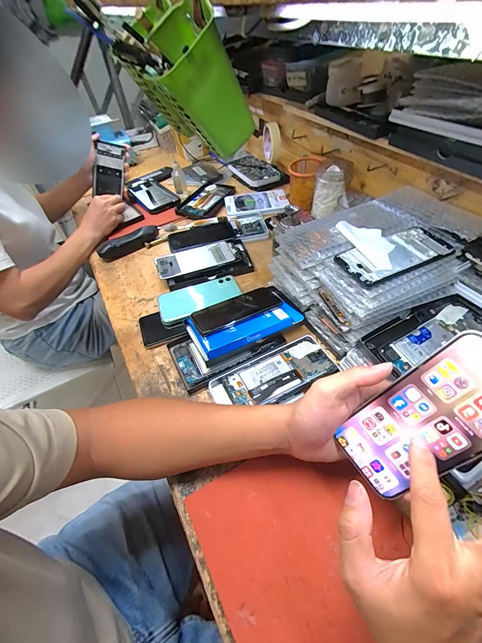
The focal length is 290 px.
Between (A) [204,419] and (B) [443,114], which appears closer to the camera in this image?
(A) [204,419]

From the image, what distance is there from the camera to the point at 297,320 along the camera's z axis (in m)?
0.452

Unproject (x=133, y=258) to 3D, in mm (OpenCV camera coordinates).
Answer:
(-237, -139, 639)

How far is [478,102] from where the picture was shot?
1.075 feet

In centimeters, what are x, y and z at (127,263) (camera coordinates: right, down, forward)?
(-24.7, -12.6, 63.1)

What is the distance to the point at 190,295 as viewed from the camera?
0.526 metres

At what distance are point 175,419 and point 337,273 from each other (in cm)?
28.3

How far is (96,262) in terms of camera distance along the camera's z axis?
0.628 meters

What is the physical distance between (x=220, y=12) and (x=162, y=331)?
39.8 cm

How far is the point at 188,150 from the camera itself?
945 mm

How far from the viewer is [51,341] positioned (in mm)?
703

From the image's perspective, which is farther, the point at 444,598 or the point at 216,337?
the point at 216,337

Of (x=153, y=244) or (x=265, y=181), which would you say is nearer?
(x=153, y=244)

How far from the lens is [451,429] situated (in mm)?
236

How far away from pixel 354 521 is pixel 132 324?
43.4 cm

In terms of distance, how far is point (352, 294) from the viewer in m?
0.384

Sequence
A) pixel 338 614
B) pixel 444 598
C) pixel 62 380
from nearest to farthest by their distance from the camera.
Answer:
pixel 444 598 → pixel 338 614 → pixel 62 380

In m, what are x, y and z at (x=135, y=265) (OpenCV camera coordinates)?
(-0.227, -0.121, 0.623)

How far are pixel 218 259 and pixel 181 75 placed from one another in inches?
13.25

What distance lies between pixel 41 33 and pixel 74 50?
117 mm

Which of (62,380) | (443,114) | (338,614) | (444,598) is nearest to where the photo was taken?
(444,598)

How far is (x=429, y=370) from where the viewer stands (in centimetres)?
24.2

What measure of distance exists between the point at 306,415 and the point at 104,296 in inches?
18.17
